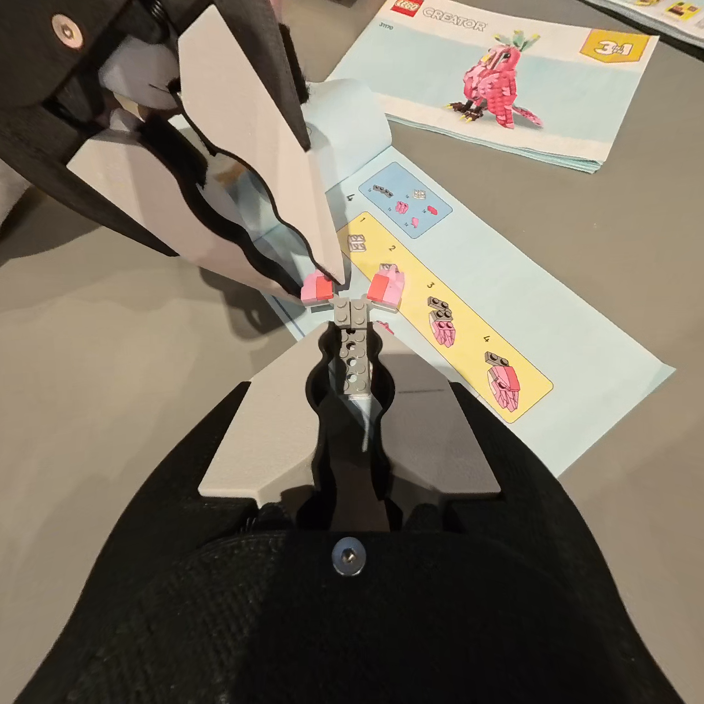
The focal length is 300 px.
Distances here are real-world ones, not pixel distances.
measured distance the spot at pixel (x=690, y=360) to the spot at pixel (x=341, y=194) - 19.9 cm
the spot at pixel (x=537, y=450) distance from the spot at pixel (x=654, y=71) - 25.8 cm
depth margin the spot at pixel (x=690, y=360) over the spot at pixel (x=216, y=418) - 5.1 cm
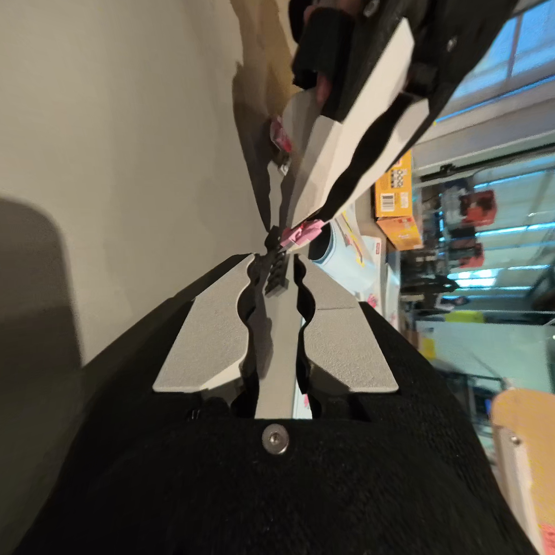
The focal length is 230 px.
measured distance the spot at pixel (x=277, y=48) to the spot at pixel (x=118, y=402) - 26.1 cm
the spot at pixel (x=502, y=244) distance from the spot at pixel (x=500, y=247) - 10.9 cm
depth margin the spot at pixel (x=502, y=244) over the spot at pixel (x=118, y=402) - 475.1 cm
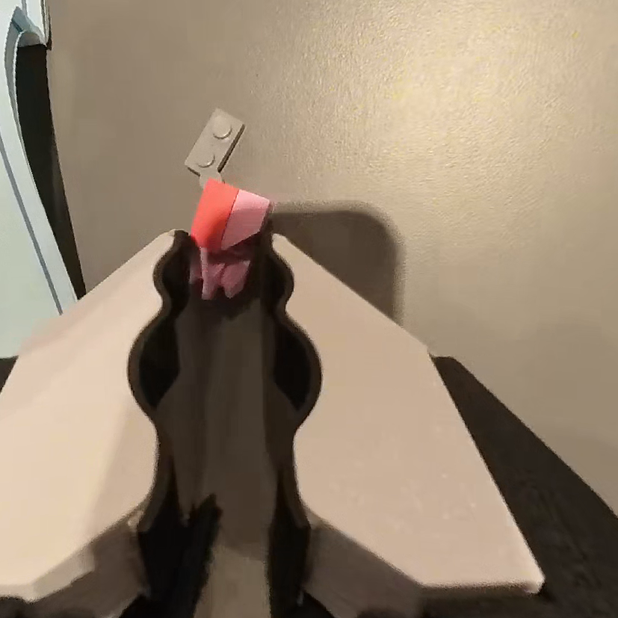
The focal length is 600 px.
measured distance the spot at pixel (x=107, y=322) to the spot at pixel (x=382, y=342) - 4.7 cm
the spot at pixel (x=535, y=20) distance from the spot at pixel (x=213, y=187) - 8.0 cm
